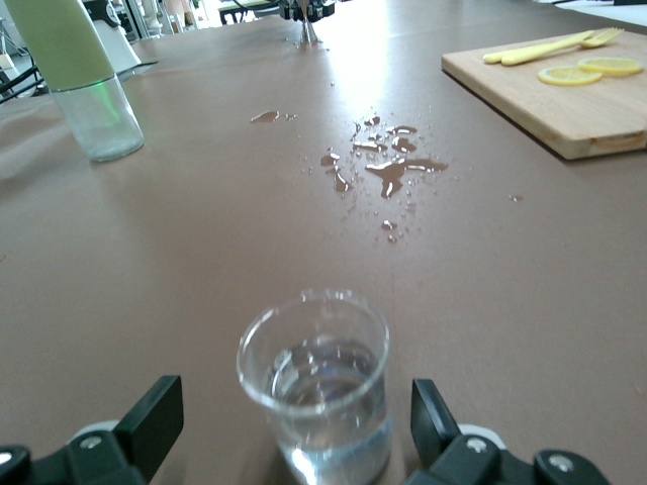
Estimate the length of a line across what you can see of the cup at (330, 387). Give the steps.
Real size ~ 6.3 cm
Opposite edges: (243, 389), (386, 386)
Apparent size = sqrt((386 - 243)**2 + (389 - 386)**2) = 143 px
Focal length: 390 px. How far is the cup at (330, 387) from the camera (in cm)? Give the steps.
Depth = focal length * real size / apparent size = 390 * 6.3 / 143 = 17.2 cm
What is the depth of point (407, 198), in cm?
29.6
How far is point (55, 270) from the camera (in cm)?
28.9
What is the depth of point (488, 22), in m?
0.783
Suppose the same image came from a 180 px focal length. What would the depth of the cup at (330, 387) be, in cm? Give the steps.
Depth = focal length * real size / apparent size = 180 * 6.3 / 143 = 7.9 cm
